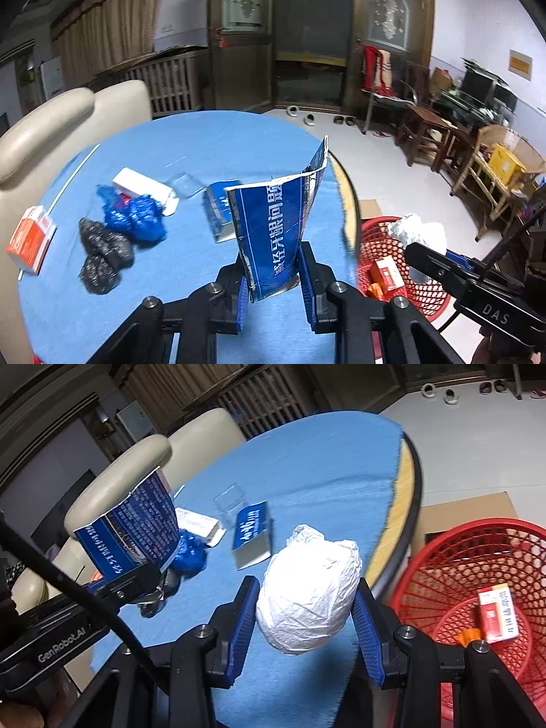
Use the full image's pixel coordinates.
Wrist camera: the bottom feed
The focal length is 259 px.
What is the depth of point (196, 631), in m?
0.076
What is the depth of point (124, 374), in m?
3.530
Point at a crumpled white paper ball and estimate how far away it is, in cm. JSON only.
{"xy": [310, 595], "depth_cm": 10.0}
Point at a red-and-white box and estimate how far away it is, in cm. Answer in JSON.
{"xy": [498, 612], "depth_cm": 24.9}
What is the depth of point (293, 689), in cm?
18.6
